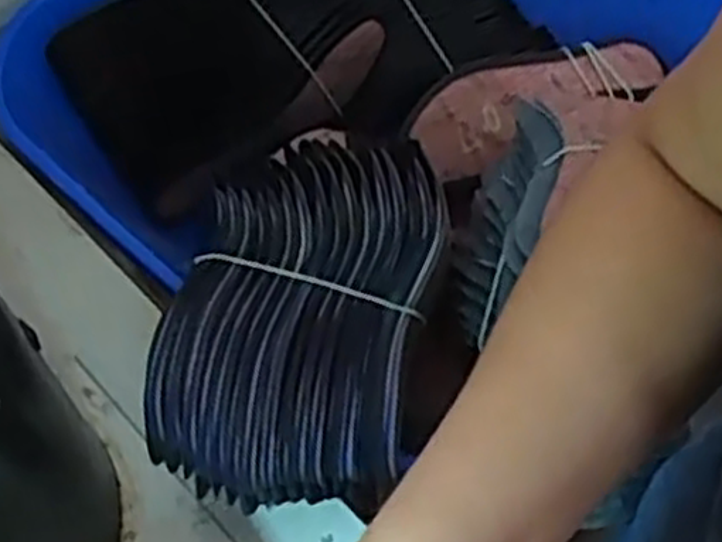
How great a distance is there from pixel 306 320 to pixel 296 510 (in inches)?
4.28

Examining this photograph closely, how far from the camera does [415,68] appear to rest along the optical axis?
3.043 feet

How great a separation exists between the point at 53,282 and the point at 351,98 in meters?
0.308

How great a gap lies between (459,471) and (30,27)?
639 millimetres

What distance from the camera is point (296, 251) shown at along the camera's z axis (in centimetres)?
60.8

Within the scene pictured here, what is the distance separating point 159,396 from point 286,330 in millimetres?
84

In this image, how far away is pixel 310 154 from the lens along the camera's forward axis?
686mm

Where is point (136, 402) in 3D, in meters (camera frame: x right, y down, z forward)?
(-0.141, 0.083, 0.647)

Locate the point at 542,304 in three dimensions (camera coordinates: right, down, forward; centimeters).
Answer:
(6.7, 1.3, 38.7)

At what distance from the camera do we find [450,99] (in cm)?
76.9

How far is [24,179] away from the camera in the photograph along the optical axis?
769 millimetres

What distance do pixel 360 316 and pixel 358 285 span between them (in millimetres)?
19

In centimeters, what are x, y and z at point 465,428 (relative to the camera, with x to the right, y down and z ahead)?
(3.6, 5.5, 36.3)

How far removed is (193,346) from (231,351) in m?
0.022

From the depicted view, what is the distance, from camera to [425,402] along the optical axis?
69.2cm

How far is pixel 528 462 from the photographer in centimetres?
35.4

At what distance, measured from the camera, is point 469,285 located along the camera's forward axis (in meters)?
0.661

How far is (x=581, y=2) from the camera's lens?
0.973 metres
